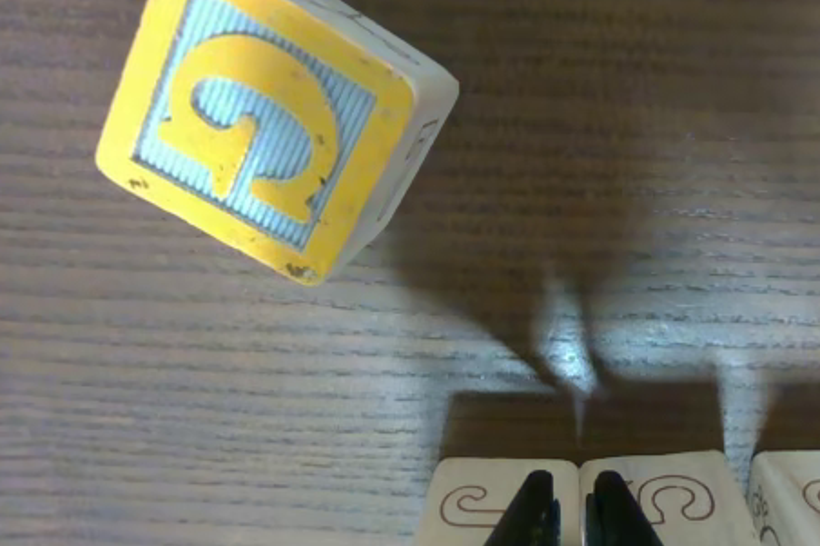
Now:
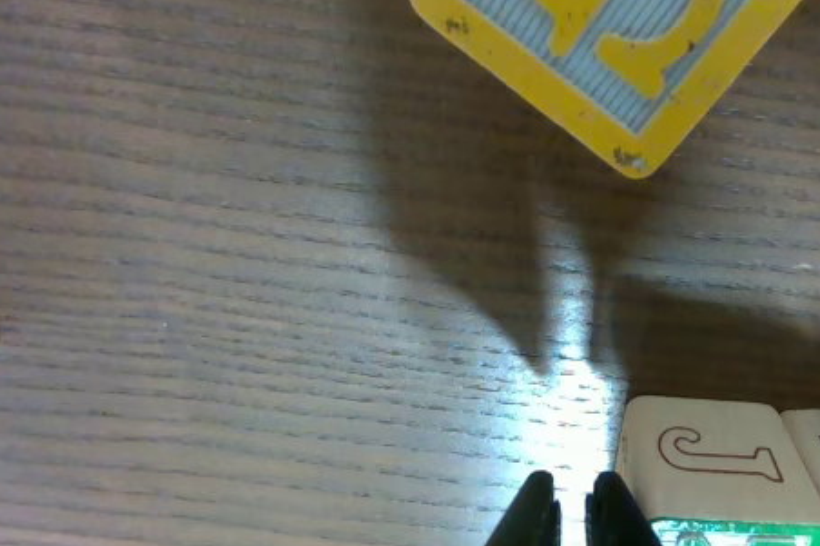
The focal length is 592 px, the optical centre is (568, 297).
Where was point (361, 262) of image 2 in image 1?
[189, 360]
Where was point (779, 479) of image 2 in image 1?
hidden
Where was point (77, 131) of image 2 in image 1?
out of view
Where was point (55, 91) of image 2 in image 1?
out of view
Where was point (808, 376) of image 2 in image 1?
[609, 432]
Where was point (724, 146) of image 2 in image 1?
[477, 236]
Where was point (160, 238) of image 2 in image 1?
[14, 354]
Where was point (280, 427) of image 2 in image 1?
[143, 514]
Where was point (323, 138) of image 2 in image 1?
[140, 259]
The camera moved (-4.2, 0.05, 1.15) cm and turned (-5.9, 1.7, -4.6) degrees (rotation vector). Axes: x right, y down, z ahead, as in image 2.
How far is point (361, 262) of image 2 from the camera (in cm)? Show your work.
Same point in image 1: (189, 360)
Lens distortion: small
With the camera's turn undone = (189, 360) rotated by (5.9, -1.7, 4.6) degrees = (163, 268)
Parallax in x = 163 − 361 = -198 px
Pixels from centre = 163 − 568 = -405 px
Depth = (focal length × move right − pixels from centre × move ahead) ÷ parallax = (592 × (-4.2) − (-405) × 1.15) ÷ (-198) = (-2486.4 − (-465.75)) ÷ (-198) = -2020.65 ÷ (-198) = 10.2 cm
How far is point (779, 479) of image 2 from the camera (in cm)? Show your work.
Same point in image 1: hidden, so can't triangulate
Estimated depth ≈ 9.0 cm
